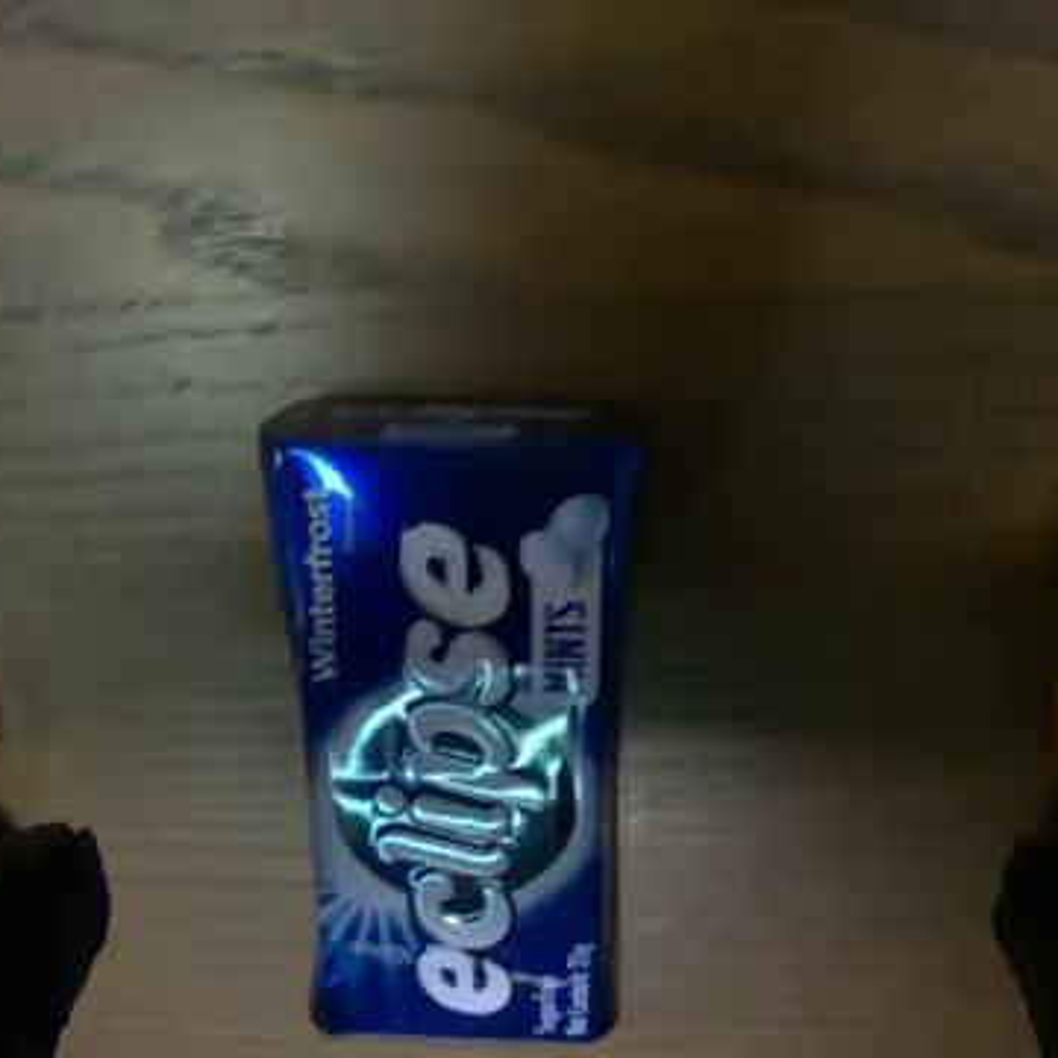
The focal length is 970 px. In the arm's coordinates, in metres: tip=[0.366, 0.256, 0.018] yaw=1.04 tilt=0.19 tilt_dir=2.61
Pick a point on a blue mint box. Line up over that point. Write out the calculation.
Blue mint box: pixel (465, 721)
Going straight down, the gripper lands at: (564, 832)
Error right in the picture ≈ -0.010 m
Error up in the picture ≈ 0.011 m
Picture right, in the arm's axes = (cos(yaw), sin(yaw)) = (cos(1.04), sin(1.04)) = (0.506, 0.862)
Picture up, in the arm's axes = (-sin(yaw), cos(yaw)) = (-0.862, 0.506)
Move = error right × picture right + error up × picture up = -0.010 × (0.506, 0.862) + 0.011 × (-0.862, 0.506) = (-0.015, -0.003) m
Goal = tip + move = (0.366, 0.256) + (-0.015, -0.003) = (0.351, 0.253) m
Distance to move = √((-0.015)² + (-0.003)²) = 0.015 m
Lined up already (within 0.02 m)? 0.015 < 0.02, so yes
